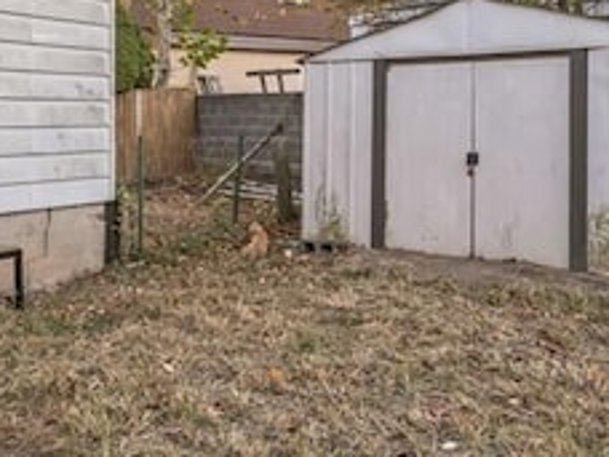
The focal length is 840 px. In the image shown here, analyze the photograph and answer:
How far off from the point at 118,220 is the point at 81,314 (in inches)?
61.4

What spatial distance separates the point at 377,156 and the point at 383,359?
9.85ft

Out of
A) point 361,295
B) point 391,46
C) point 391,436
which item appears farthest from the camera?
point 391,46

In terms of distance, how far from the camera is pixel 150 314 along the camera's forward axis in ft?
16.8

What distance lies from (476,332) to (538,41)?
254 cm

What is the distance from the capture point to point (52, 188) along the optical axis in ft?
19.1

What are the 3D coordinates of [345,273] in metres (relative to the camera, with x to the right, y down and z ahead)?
(0.27, 0.31, 6.42)

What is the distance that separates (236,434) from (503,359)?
1.71m

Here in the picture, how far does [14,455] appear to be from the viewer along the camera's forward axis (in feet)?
9.98

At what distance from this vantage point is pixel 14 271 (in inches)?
210

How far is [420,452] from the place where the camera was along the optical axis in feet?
10.6

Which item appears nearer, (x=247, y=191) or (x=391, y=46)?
(x=391, y=46)

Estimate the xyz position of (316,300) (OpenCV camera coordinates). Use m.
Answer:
(0.05, 0.44, 5.55)

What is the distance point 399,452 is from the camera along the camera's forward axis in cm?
324

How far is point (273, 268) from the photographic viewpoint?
6.70m

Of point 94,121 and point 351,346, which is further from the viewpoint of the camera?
point 94,121

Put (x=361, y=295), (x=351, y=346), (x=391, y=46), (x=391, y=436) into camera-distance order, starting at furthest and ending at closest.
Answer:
(x=391, y=46)
(x=361, y=295)
(x=351, y=346)
(x=391, y=436)

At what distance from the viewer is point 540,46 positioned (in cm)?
633

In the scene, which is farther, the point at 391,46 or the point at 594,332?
the point at 391,46

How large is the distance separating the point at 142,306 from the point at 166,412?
6.46ft

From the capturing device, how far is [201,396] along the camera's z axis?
3.63m

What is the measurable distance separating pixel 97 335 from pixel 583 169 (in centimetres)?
362

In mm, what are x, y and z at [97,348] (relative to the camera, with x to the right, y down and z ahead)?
(-1063, 602, 4280)
